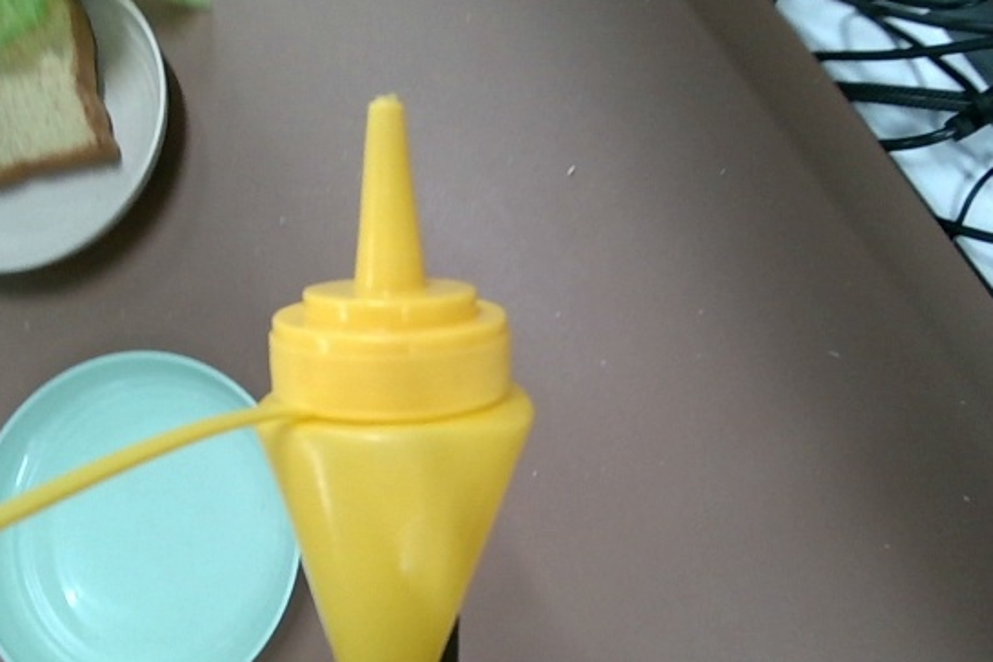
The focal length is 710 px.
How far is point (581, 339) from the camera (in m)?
0.39
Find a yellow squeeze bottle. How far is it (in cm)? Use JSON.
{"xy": [391, 359], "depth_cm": 10.9}
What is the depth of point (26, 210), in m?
0.44
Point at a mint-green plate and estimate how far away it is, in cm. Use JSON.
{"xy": [133, 595], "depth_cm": 39.9}
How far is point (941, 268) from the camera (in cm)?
37.6
